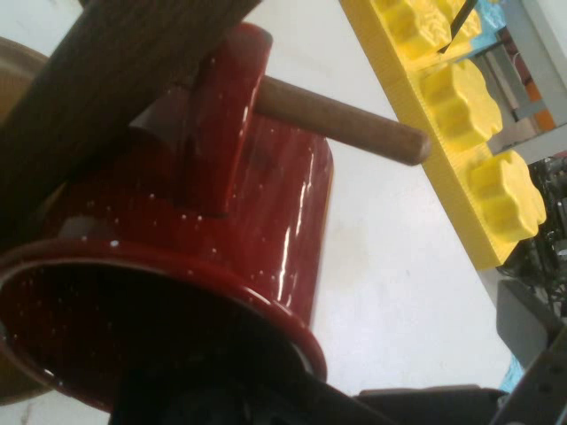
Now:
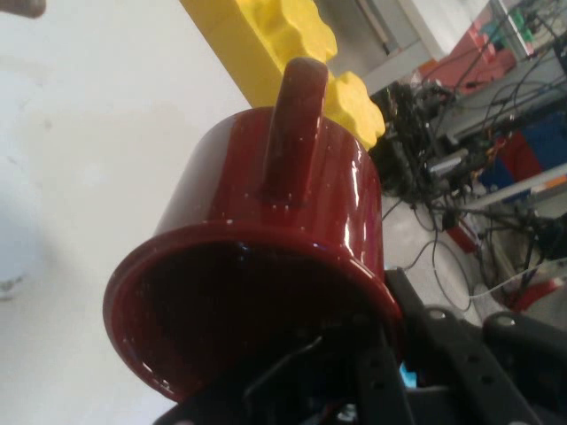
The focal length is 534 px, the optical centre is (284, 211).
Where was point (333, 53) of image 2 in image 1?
[498, 129]
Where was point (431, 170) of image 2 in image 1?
[558, 254]
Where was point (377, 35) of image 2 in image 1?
[506, 102]
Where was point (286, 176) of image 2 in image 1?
moved
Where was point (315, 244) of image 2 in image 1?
moved
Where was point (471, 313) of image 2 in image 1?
out of view
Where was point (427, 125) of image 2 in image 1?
[559, 204]
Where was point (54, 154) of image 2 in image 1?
hidden
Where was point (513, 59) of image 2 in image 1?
out of view
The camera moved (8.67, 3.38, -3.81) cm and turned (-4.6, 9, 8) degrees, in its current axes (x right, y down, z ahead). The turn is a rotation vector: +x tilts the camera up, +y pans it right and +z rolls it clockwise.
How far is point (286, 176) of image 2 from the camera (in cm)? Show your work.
Match in image 1: it moved, so can't triangulate
Depth ≈ 14.1 cm
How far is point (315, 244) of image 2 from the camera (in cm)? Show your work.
Match in image 1: it moved, so can't triangulate
Depth ≈ 13.4 cm
